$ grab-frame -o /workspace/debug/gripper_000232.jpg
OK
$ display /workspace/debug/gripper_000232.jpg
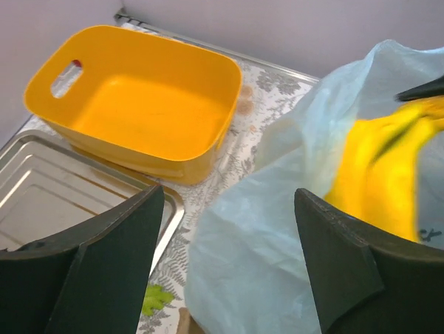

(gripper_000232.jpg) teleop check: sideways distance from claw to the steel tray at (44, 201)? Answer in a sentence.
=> It's 307 mm left.
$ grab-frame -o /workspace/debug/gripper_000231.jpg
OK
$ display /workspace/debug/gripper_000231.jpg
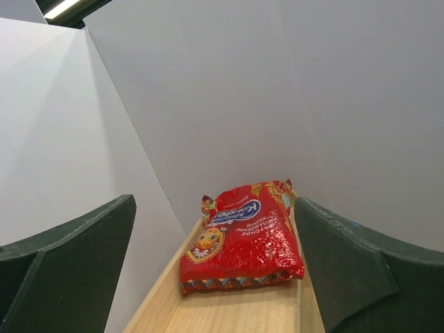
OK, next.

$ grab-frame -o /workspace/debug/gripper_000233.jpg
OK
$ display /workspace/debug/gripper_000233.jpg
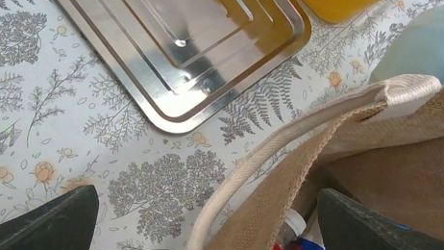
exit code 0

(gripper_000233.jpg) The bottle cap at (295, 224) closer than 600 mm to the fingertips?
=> yes
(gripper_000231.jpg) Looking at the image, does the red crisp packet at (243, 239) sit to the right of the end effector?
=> yes
